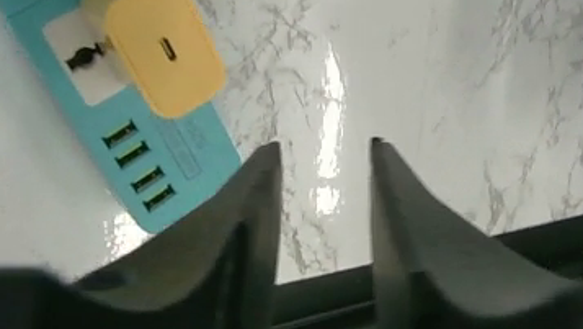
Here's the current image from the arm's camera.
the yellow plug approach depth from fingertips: 0.057 m
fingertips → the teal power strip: 0.120 m
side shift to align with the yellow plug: left 0.053 m
